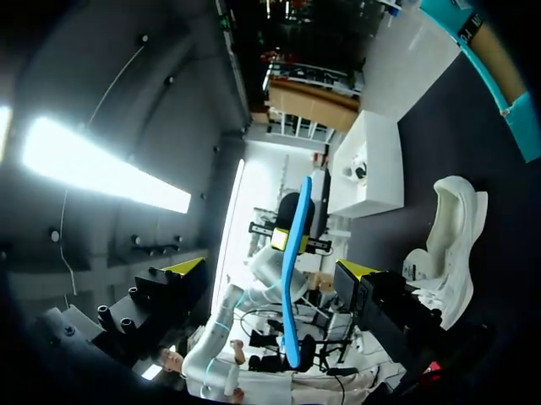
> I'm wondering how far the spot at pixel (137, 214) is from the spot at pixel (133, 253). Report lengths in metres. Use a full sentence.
The real-world distance between the spot at pixel (133, 253) and the spot at pixel (137, 214) is approximately 0.661 m.
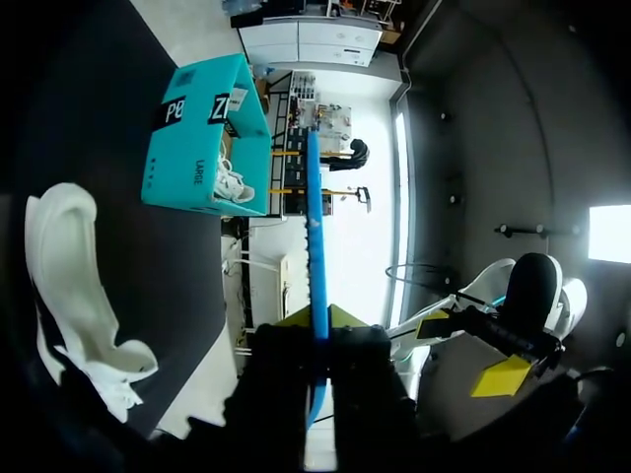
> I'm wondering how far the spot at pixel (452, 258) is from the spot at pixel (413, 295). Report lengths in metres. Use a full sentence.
The real-world distance between the spot at pixel (413, 295) and the spot at pixel (452, 258) is approximately 0.884 m.
